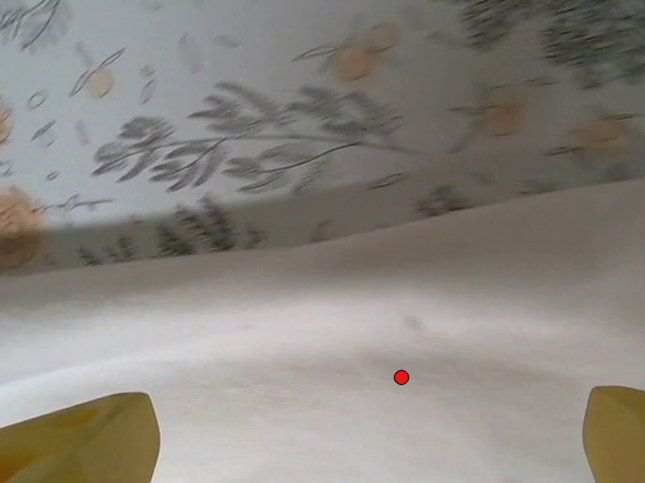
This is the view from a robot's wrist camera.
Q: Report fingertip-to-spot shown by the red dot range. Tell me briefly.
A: 0.065 m.
